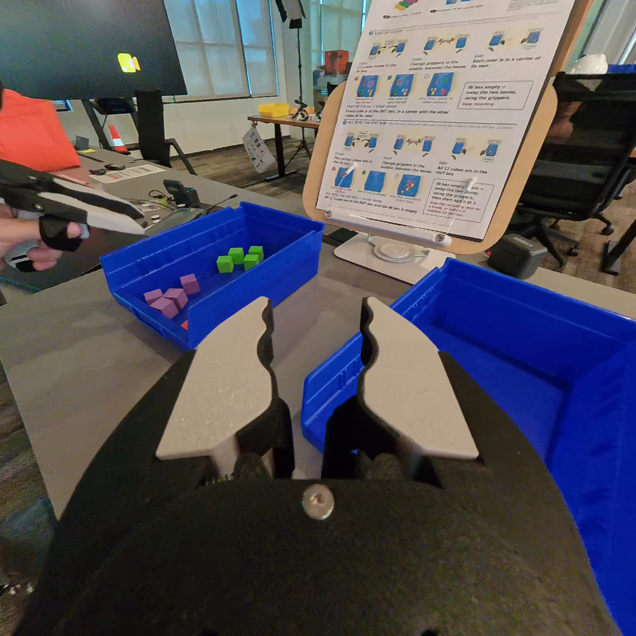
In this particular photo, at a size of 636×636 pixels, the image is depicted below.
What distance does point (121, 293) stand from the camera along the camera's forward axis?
41.1cm

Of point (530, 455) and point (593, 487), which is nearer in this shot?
point (530, 455)

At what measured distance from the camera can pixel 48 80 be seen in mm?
2365

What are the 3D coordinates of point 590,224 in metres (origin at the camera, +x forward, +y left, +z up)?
(2.356, -2.408, 0.826)

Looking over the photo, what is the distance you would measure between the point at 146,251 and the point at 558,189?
2179 mm

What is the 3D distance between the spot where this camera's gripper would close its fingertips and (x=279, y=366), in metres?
0.237

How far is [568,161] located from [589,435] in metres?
2.016

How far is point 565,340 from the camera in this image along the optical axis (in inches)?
12.46

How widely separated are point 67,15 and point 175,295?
370.2cm

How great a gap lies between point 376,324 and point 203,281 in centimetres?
48.0

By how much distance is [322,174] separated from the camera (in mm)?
489

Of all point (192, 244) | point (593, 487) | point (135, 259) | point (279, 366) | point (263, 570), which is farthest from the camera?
point (192, 244)

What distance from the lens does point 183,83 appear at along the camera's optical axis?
3.103m

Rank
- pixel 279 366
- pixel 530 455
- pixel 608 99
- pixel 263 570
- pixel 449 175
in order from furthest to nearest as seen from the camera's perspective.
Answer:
pixel 608 99 → pixel 449 175 → pixel 279 366 → pixel 530 455 → pixel 263 570

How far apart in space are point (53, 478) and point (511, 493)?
388 millimetres

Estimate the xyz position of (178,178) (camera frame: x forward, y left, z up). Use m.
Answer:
(1.191, 0.623, 0.622)

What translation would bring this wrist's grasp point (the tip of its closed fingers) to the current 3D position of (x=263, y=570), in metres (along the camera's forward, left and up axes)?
(-0.103, 0.008, -0.048)

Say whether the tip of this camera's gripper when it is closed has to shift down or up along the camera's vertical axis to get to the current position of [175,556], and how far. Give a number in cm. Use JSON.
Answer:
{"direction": "down", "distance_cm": 4.7}

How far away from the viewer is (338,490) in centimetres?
5.2

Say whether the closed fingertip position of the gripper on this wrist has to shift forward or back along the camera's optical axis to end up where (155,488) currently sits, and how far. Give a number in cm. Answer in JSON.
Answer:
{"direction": "back", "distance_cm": 8.9}

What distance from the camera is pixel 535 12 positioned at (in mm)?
352

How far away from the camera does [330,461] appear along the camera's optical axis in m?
0.265

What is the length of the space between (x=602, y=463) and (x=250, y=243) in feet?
2.003

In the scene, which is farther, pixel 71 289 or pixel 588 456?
pixel 71 289

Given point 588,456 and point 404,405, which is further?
point 588,456

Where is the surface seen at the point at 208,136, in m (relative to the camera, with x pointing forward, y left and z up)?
(4.835, 1.978, 3.292)

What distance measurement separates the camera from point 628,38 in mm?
3762
